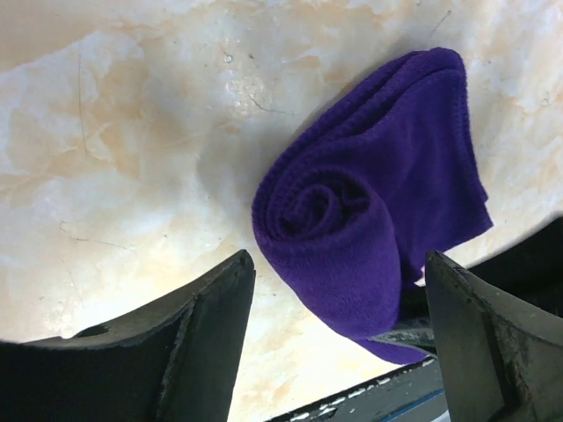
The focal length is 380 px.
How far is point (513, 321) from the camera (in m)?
0.08
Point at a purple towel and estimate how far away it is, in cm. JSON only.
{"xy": [369, 200], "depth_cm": 16.8}
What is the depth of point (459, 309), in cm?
10.8
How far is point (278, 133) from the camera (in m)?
0.18
